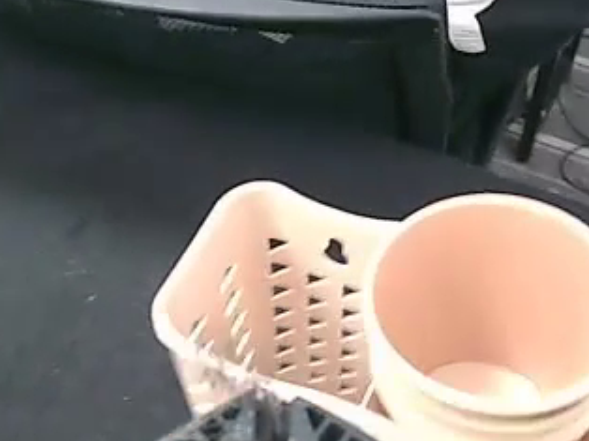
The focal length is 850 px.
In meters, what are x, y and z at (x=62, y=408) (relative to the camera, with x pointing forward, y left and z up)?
(0.419, 0.114, -0.092)

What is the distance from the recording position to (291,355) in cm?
38.0

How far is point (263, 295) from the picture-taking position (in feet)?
1.146

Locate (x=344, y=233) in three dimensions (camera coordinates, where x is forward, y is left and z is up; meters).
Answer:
(0.312, -0.018, -0.005)

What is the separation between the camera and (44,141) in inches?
21.04

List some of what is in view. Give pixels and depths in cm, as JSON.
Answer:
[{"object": "basket", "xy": [252, 303], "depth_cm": 34.6}]

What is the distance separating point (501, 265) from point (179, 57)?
0.324 metres

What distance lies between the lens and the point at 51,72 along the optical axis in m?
0.572

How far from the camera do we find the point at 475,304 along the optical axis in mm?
290

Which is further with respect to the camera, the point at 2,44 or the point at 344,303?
the point at 2,44

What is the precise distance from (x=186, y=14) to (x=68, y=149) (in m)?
0.120

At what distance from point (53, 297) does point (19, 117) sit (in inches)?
5.68

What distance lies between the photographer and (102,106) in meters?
0.550

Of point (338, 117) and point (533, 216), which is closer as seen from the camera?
point (533, 216)

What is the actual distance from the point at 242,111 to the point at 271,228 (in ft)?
0.737

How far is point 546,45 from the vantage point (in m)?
0.548

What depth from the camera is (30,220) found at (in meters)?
0.496

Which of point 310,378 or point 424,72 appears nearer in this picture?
point 310,378
